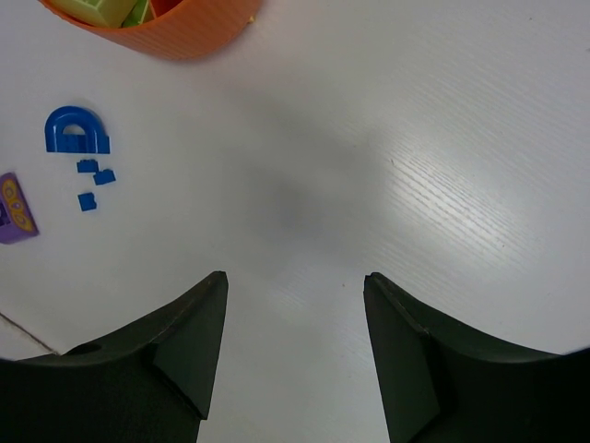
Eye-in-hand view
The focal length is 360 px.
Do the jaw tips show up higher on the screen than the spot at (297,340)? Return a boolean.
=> True
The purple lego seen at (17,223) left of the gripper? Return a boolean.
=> True
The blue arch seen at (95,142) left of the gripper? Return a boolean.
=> True
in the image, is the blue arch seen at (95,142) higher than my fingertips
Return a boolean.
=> True
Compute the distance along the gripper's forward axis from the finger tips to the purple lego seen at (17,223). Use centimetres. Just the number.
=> 13.8
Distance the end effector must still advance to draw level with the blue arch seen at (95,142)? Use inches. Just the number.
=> 7.0
